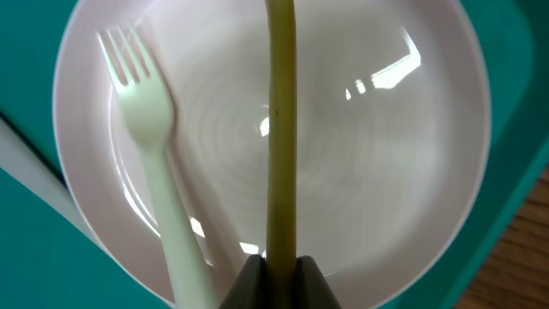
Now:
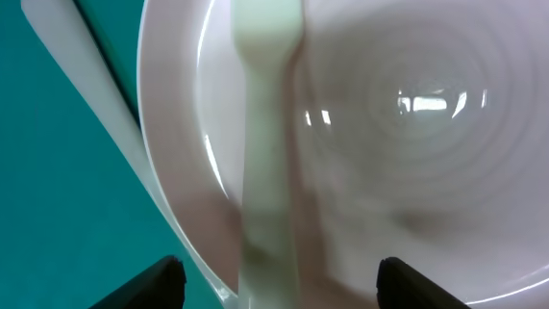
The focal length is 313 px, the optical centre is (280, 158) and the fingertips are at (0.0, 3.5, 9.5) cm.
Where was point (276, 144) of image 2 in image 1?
[172, 197]
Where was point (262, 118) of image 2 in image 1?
[158, 181]
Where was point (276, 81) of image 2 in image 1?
[161, 153]
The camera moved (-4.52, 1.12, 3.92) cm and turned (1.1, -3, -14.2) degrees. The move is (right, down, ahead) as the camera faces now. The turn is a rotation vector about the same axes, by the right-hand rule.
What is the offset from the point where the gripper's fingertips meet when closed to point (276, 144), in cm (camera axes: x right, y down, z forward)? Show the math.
In image 1: (172, 197)
Lens distortion: small
Without the rotation = (172, 197) rotated by (-1.1, 3, 14.2) degrees = (183, 177)
Disparity in x = 183 - 276 = -93 px
Pixels from centre = 183 - 280 = -97 px
Depth = (focal length * move right - pixels from centre * move ahead) / disparity = (313 * (-4.52) - (-97) * 3.92) / (-93) = (-1414.76 - (-380.24)) / (-93) = -1034.52 / (-93) = 11.1 cm
Right of the camera = (x - centre x) * depth / focal length = (276 - 280) * 11.1 / 313 = -0.1 cm
Down from the camera = (y - centre y) * depth / focal length = (144 - 158) * 11.1 / 313 = -0.5 cm
From the fingertips = (right, down, depth) - fingertips = (-0.1, -0.5, 11.1) - (0.0, 3.5, 9.5) = (-0.1, -4.0, 1.6) cm
Would closing now pinch that exact spot? no
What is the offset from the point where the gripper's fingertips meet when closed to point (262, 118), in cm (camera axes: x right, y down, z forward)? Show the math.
In image 1: (158, 181)
Lens distortion: small
Without the rotation = (158, 181) rotated by (-1.1, 3, 14.2) degrees = (174, 158)
Disparity in x = 174 - 262 = -88 px
Pixels from centre = 174 - 280 = -106 px
Depth = (focal length * move right - pixels from centre * move ahead) / disparity = (313 * (-4.52) - (-106) * 3.92) / (-88) = (-1414.76 - (-415.52)) / (-88) = -999.24 / (-88) = 11.4 cm
Right of the camera = (x - centre x) * depth / focal length = (262 - 280) * 11.4 / 313 = -0.7 cm
Down from the camera = (y - centre y) * depth / focal length = (118 - 158) * 11.4 / 313 = -1.5 cm
From the fingertips = (right, down, depth) - fingertips = (-0.7, -1.5, 11.4) - (0.0, 3.5, 9.5) = (-0.7, -5.0, 1.9) cm
Would closing now pinch that exact spot? no
